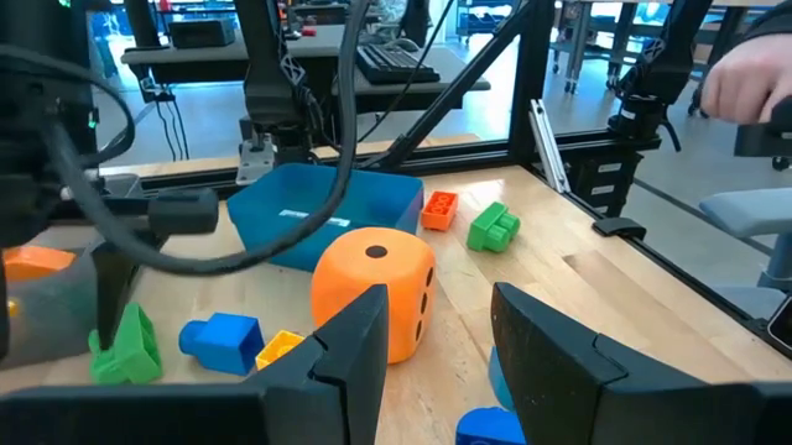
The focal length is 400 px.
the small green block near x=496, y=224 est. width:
44mm
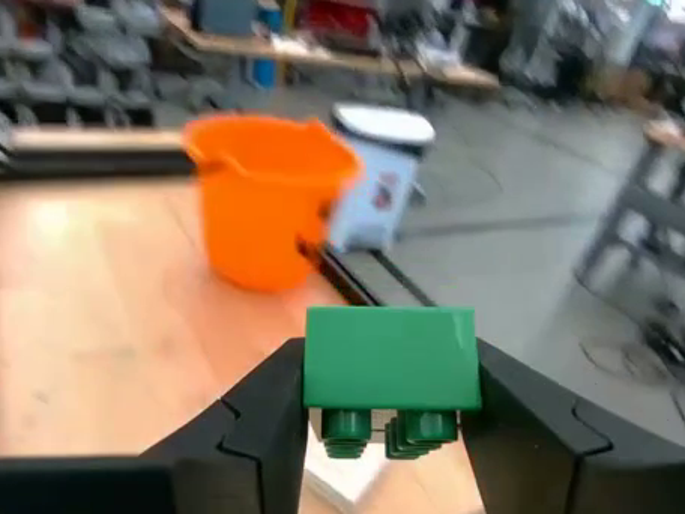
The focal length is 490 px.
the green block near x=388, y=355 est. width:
18mm
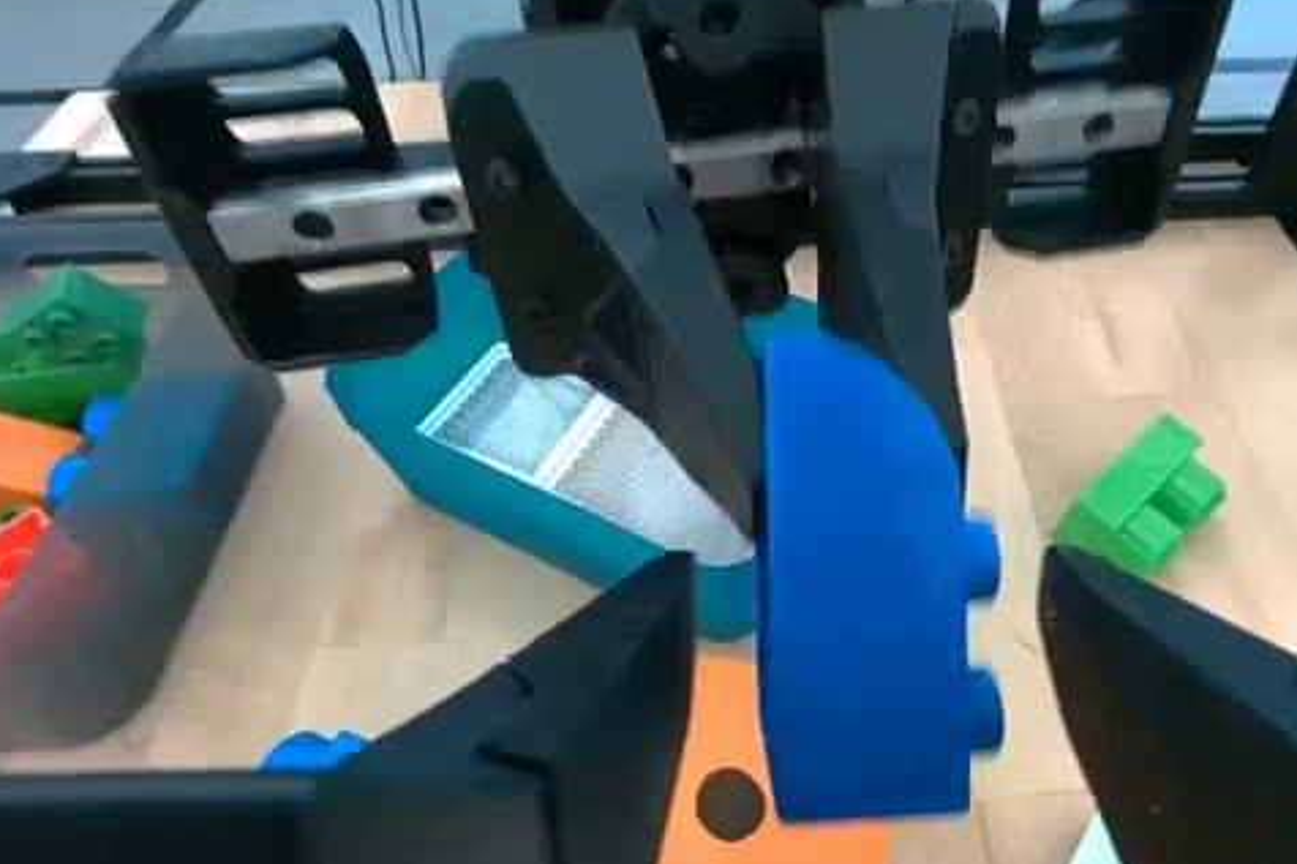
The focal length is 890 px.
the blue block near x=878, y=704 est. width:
23mm
